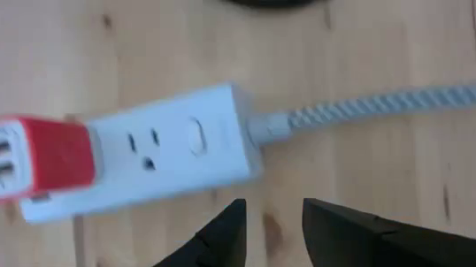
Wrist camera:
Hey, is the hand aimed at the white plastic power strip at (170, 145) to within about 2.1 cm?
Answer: No.
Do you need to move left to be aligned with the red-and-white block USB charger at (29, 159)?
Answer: Yes.
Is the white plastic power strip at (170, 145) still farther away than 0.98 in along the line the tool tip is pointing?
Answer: Yes.
